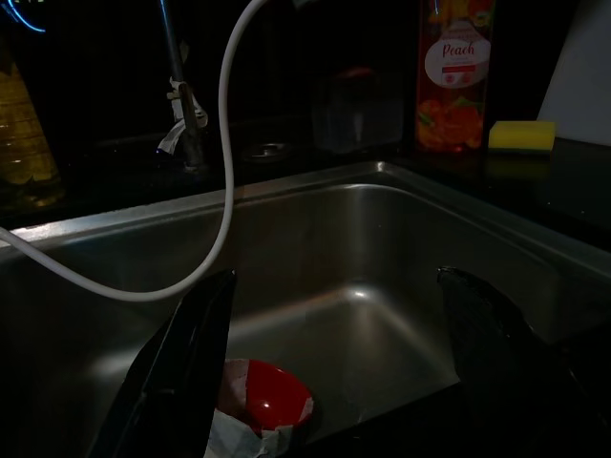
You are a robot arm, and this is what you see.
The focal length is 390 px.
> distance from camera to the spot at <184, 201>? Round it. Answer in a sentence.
Measured from the camera, the spot at <184, 201> is 48 cm away.
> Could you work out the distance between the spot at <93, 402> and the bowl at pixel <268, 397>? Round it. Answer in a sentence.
The 3D distance between the spot at <93, 402> and the bowl at pixel <268, 397> comes to 21 cm.
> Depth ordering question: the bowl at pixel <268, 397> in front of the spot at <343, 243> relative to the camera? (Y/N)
Y
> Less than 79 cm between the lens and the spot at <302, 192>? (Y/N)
Y
